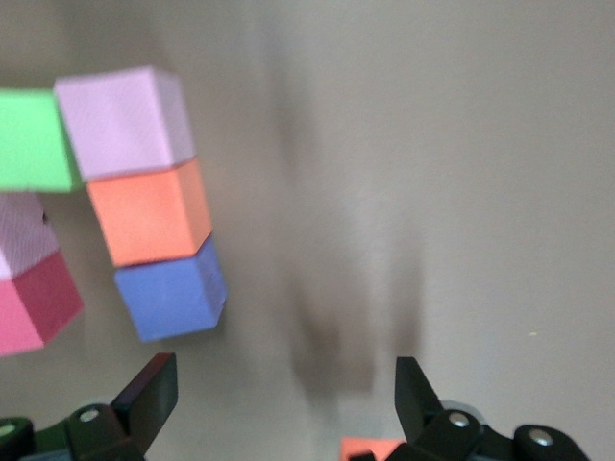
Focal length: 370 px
What distance is the green cube at (34, 139) from the camera at?
Answer:
Around 23.0 cm
how far should the hand go to the side and up or down to be in front of the green cube at (34, 139)
Answer:
16.2 cm left; 11.5 cm up
Need the left-right offset of the pink cube at (35, 305) wrt the fingertips.
Answer:
19.5 cm left
how much further forward from the fingertips to the pink cube at (35, 305)
Answer:
Around 11.1 cm
